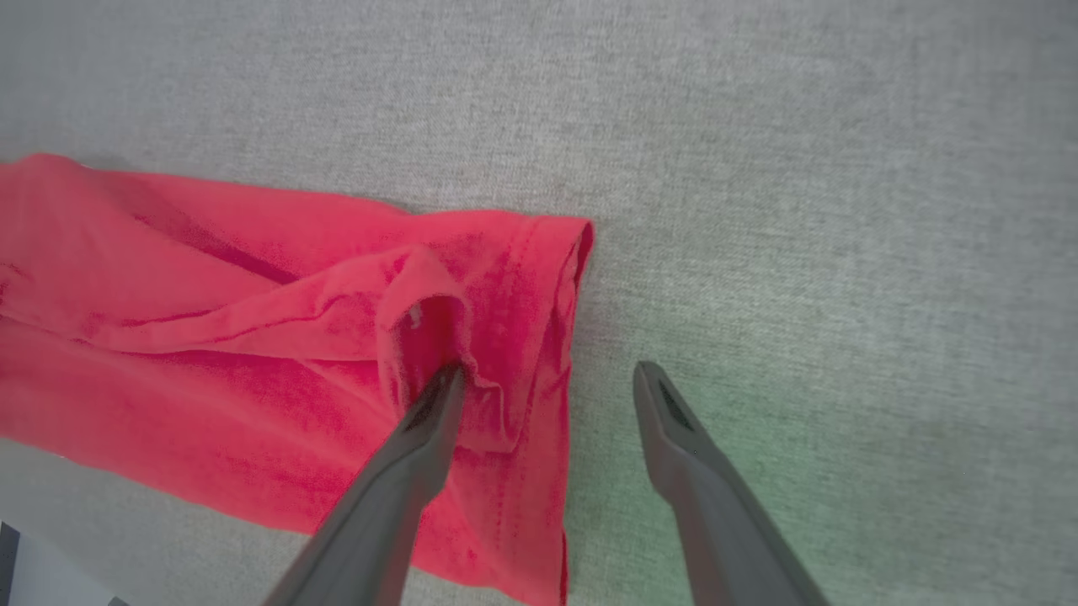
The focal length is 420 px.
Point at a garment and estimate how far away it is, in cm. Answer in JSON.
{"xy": [237, 318], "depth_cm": 13.3}
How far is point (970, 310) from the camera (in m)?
0.105
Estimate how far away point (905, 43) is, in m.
0.117
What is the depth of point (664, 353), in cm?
12.2
